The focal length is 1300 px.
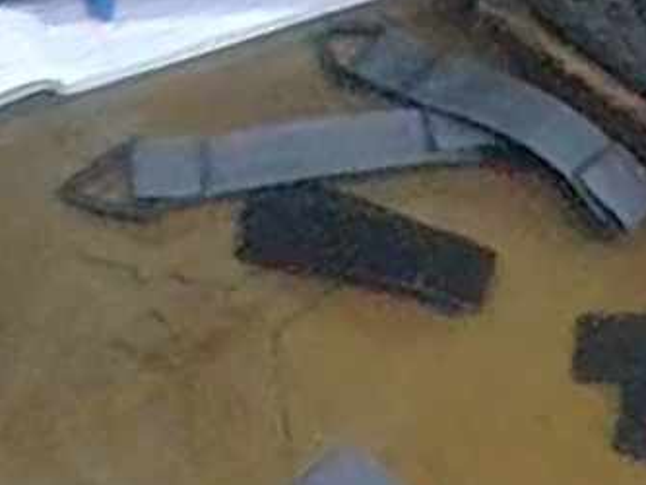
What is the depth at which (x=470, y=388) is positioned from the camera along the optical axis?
1.367 ft

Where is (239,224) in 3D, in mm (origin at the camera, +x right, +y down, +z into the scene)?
(-29, -6, 464)

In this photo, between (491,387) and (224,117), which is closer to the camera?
(491,387)

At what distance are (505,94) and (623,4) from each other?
0.170 feet

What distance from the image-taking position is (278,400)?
420mm

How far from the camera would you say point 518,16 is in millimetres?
465

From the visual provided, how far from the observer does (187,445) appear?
415 millimetres

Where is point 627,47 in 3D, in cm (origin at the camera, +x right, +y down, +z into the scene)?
(10.5, -6.7, 44.1)

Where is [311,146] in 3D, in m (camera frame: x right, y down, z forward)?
(-0.004, -0.035, 0.477)

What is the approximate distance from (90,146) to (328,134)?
0.089 m

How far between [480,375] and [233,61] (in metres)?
0.168

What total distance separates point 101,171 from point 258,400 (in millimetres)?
115

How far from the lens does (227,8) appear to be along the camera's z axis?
52.0 cm

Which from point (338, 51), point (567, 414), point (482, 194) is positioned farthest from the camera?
point (338, 51)

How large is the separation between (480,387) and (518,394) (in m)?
0.013

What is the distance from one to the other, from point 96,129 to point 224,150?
5.2 cm

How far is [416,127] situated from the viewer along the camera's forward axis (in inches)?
18.65

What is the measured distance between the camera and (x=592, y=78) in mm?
445

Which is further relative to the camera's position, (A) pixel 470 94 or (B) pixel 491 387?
(A) pixel 470 94

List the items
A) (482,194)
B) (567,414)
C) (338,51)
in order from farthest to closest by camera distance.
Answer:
1. (338,51)
2. (482,194)
3. (567,414)

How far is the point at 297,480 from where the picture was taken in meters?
0.404

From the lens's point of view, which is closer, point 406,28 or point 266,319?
point 266,319

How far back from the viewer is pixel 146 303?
0.447m
